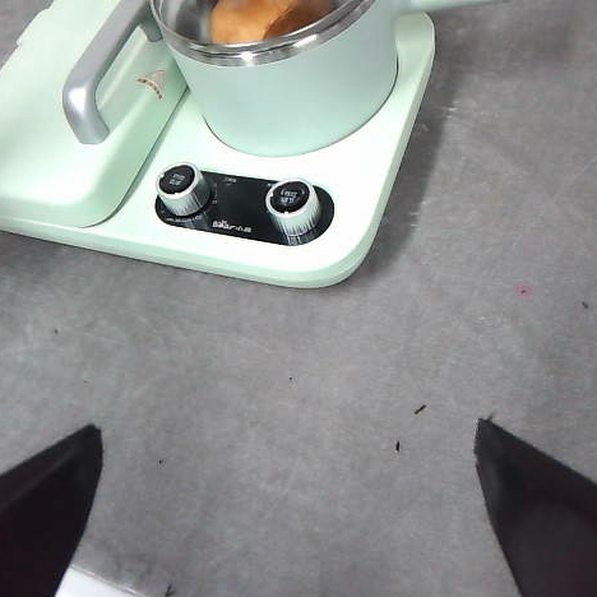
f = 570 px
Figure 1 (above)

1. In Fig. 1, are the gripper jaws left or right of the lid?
right
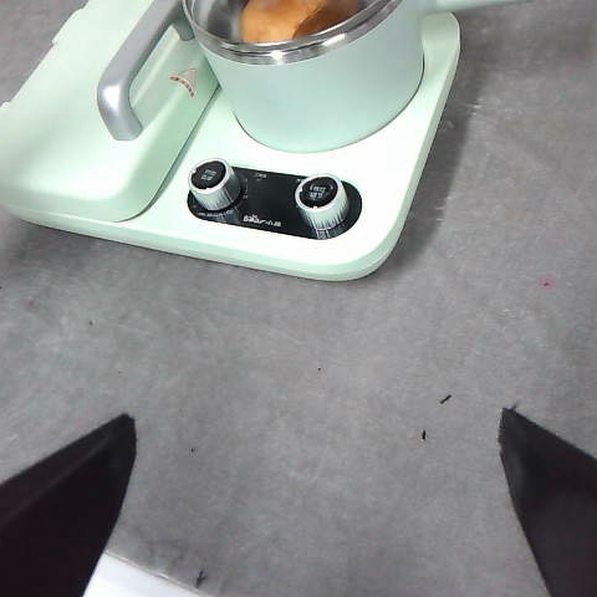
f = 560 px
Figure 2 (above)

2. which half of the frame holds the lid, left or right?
left
